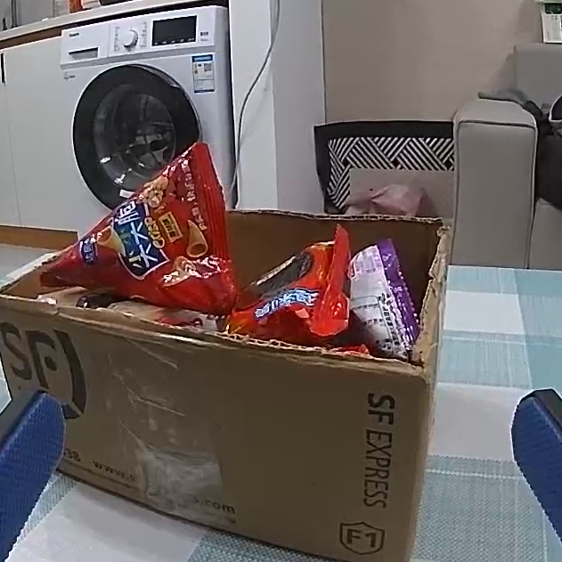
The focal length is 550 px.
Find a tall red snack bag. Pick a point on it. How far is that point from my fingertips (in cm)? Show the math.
Where the fingertips would meet: at (291, 392), depth ≈ 12.9 cm
Tall red snack bag: at (166, 242), depth ≈ 25.8 cm
Ahead = object depth - fingertip depth = 25.8 - 12.9 = 12.9 cm
Right of the fingertips ≈ -5.9 cm
Down from the fingertips ≈ -3.6 cm
Straight-line distance = √(ahead² + right² + down²) = √(12.9² + (-5.9)² + (-3.6)²) = 14.6 cm
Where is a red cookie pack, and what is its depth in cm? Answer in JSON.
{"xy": [299, 296], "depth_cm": 22.9}
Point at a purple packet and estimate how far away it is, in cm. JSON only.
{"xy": [384, 296], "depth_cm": 25.4}
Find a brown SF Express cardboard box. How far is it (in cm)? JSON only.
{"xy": [264, 429], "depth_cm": 19.1}
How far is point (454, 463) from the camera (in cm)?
26.2
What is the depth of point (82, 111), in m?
1.857
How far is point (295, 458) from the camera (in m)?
0.191
